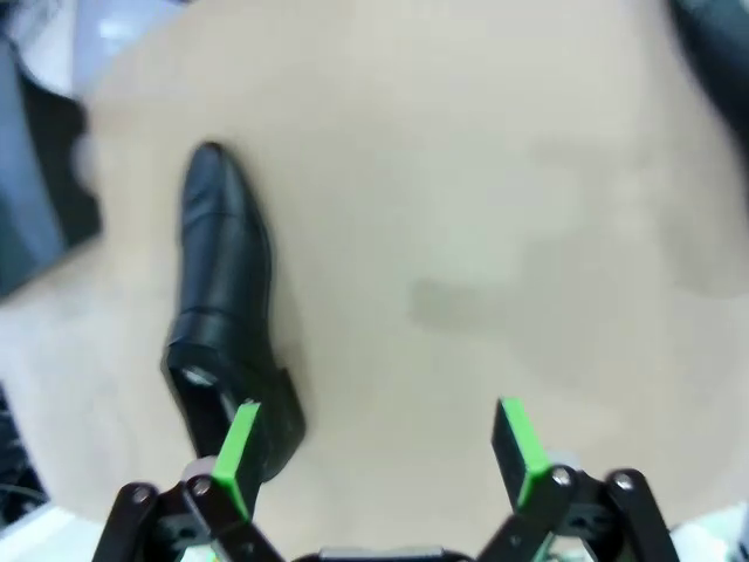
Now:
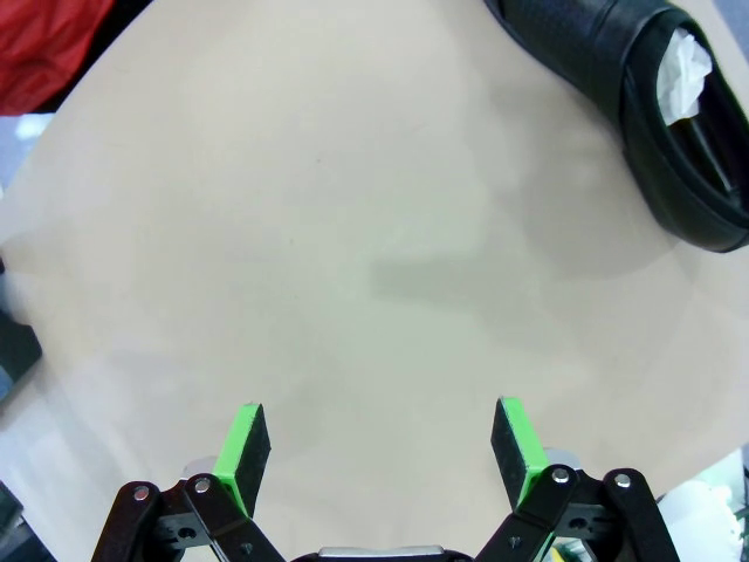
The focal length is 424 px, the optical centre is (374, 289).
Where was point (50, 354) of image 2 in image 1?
[113, 237]
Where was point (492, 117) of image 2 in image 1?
[655, 128]
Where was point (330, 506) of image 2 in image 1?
[385, 460]
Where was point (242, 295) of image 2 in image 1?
[375, 218]
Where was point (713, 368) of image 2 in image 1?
out of view
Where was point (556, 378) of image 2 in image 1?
[646, 378]
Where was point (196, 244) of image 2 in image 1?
[338, 154]
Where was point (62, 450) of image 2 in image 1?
[85, 340]
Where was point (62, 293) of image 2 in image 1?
[152, 171]
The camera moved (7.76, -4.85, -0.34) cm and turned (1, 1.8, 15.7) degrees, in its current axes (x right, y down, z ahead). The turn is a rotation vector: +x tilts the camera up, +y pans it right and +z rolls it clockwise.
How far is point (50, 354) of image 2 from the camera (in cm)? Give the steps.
Same point in image 1: (113, 237)
Lens distortion: too large to triangulate
Depth ≈ 38.6 cm
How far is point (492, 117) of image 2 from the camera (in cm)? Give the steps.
Same point in image 1: (655, 128)
Lens distortion: too large to triangulate
Depth ≈ 24.9 cm
